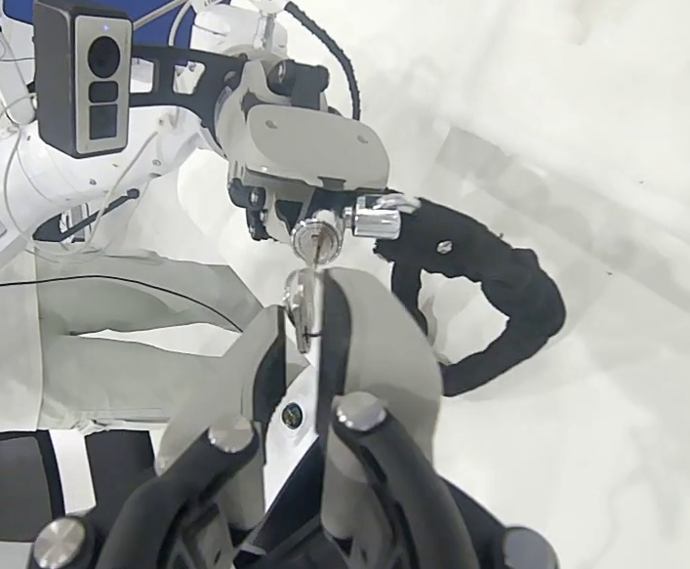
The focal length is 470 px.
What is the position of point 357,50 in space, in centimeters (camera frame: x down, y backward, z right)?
(-22.0, -46.2, 1.5)

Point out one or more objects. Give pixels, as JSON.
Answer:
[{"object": "keyhole", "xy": [313, 238]}]

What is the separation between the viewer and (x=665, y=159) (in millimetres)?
273

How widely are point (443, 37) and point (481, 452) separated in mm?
325

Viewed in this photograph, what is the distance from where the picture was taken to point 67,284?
0.853 metres

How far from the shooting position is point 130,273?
3.105ft

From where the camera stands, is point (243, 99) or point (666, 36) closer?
point (243, 99)

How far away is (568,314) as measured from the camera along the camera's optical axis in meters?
0.330

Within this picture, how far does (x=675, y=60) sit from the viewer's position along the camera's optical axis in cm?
27.3

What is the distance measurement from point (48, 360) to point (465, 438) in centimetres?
73.9

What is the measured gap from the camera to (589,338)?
0.320 metres

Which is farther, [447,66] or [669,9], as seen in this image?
[447,66]

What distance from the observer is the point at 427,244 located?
0.217 meters

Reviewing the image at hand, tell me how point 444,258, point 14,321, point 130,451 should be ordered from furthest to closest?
point 130,451 → point 14,321 → point 444,258

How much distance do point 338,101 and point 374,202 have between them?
0.309 meters

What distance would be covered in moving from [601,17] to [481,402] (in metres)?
0.257

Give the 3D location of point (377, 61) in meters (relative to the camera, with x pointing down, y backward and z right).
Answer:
(-0.201, -0.446, 0.032)

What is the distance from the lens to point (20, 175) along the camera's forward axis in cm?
37.2
